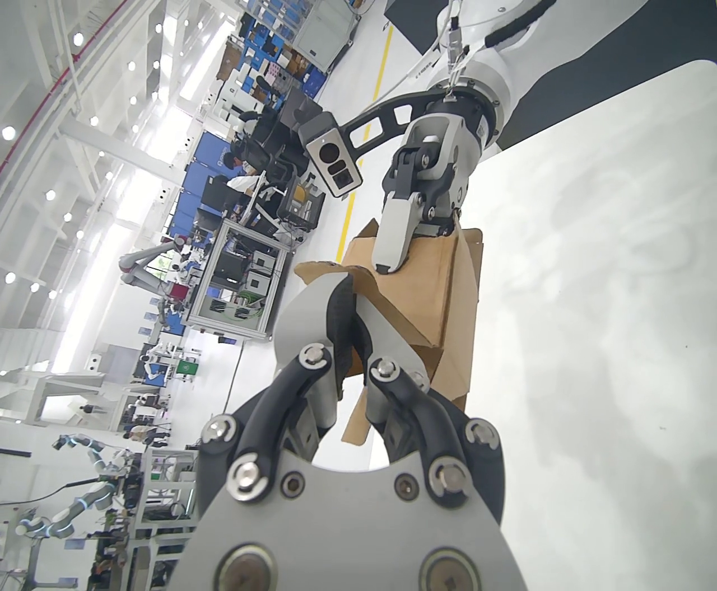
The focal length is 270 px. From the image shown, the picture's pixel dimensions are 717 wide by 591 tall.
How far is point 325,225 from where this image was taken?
2869mm

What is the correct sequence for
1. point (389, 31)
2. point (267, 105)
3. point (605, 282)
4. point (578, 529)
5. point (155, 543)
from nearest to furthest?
point (578, 529), point (605, 282), point (155, 543), point (389, 31), point (267, 105)

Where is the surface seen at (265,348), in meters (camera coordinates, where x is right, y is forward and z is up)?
(-1.000, 3.152, -0.591)

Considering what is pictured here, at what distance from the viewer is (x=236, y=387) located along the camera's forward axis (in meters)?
3.675

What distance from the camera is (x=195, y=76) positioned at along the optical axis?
6.836 m

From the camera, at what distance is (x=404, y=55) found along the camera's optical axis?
2604mm

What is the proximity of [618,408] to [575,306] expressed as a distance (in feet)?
0.466

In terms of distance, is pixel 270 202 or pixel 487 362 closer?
pixel 487 362

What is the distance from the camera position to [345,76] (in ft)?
13.374

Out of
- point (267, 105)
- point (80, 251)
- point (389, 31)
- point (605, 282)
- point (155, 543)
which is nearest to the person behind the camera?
point (605, 282)

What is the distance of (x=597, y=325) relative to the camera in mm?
345

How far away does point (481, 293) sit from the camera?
499 millimetres

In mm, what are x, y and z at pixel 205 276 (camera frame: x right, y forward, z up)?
(-1530, 2798, 241)

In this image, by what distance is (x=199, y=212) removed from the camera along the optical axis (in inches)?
127.84

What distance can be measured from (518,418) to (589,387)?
0.104 m

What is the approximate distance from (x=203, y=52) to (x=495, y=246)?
9932 mm

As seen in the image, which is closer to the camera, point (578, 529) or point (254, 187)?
point (578, 529)

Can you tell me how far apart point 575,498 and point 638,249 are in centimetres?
33.1

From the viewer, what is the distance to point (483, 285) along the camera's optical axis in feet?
1.642

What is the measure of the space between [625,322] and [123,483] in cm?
444.8

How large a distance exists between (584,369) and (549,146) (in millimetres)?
398

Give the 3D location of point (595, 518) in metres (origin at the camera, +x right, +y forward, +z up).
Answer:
(0.290, 0.280, -0.259)

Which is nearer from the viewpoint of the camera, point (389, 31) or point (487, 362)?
point (487, 362)
